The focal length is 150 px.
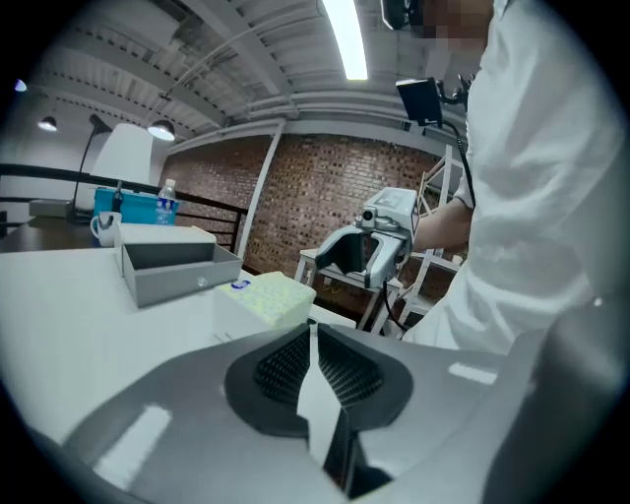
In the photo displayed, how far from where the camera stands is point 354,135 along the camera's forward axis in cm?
169.1

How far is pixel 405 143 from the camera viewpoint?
4.985 ft

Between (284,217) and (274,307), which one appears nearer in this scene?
(274,307)

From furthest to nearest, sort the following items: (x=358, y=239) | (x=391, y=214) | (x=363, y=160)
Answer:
(x=363, y=160)
(x=358, y=239)
(x=391, y=214)

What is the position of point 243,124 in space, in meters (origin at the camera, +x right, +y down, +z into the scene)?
(-1.310, -2.335, 2.079)

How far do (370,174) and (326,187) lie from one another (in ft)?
1.923

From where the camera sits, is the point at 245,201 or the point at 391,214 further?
the point at 245,201

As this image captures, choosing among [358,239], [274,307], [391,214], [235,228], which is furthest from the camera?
[235,228]

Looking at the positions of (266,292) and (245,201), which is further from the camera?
(245,201)

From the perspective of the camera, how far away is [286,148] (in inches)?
77.78

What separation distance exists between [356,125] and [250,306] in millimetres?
2471

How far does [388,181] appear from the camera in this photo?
1619 mm

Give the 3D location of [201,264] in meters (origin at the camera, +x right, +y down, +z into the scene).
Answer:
(-0.315, 0.036, 0.353)

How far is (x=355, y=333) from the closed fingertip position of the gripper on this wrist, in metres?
0.027

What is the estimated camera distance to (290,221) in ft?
6.535

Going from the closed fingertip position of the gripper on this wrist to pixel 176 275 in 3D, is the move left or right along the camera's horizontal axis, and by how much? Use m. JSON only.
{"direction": "left", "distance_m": 0.241}

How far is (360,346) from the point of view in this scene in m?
0.074

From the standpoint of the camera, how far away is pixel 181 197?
3.972ft

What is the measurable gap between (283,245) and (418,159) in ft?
7.049

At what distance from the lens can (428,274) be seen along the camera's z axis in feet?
4.889

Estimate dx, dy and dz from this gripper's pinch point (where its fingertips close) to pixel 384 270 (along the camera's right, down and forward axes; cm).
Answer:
(7.7, -3.0, 6.2)

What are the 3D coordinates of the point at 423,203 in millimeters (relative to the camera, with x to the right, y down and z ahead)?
(1127, -500, 1301)

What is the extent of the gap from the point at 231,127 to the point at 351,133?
2318 mm

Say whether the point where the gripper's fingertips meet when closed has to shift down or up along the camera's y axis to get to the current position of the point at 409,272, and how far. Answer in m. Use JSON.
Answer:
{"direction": "down", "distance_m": 0.189}

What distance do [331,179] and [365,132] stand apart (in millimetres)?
857

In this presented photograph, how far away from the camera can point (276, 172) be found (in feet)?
6.672

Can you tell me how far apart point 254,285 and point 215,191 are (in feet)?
10.332
